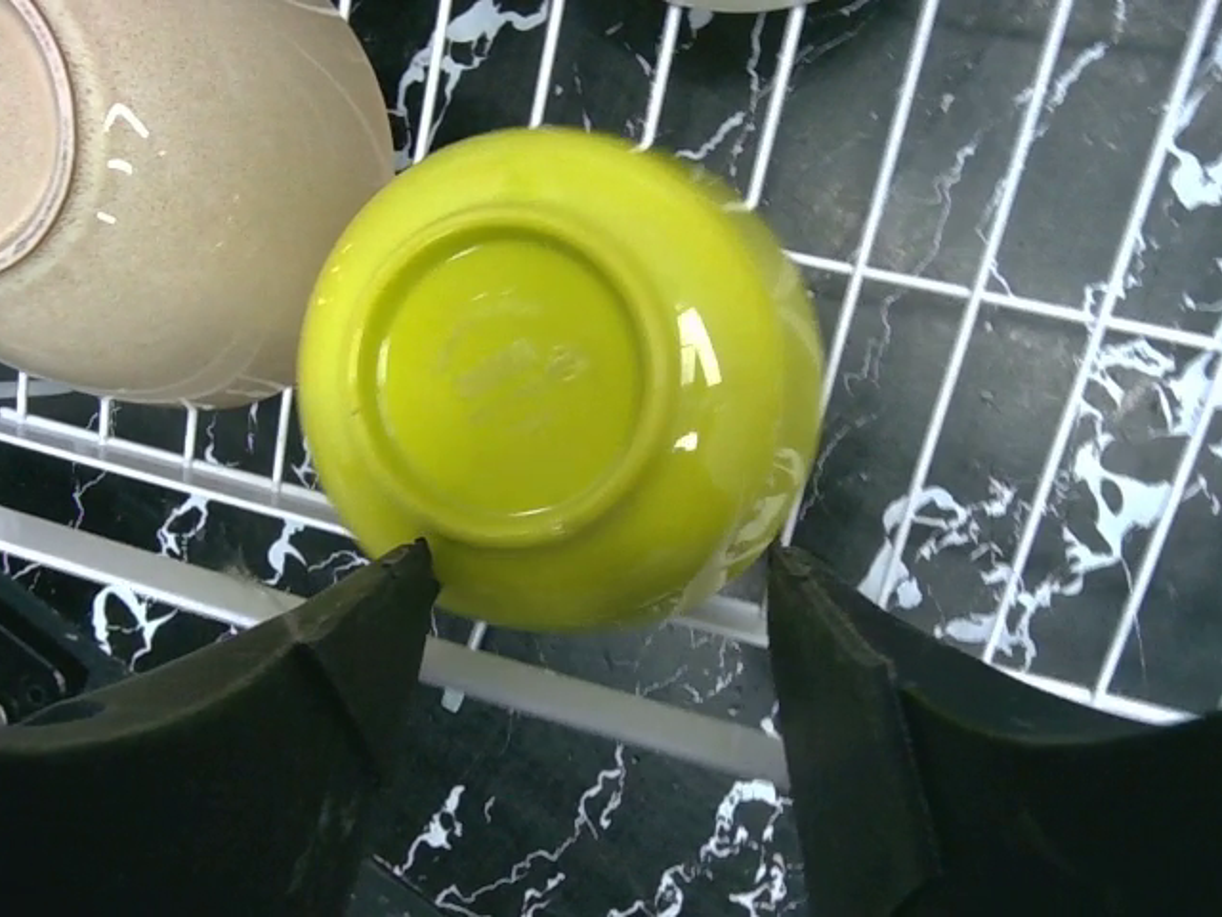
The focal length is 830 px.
Find the depth of the yellow-green bowl near (x=560, y=352). Round it.
Answer:
Looks like 14 centimetres.
From this photo, how wide is the yellow-green bowl near (x=560, y=352)? Round it.
Answer:
Around 10 centimetres across.
